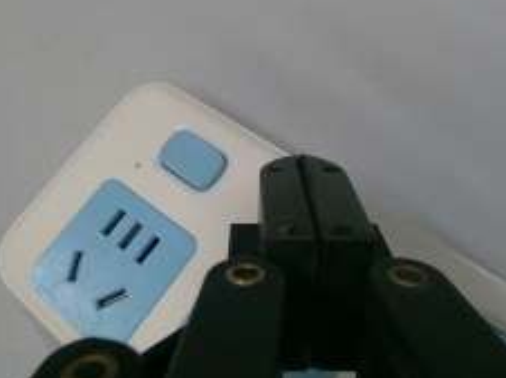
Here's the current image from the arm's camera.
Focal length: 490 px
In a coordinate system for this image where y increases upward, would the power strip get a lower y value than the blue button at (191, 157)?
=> yes
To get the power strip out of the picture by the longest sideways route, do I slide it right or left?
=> right
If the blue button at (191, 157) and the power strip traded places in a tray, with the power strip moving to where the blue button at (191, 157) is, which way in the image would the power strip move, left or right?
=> right
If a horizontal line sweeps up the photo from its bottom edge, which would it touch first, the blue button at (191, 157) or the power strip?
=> the power strip
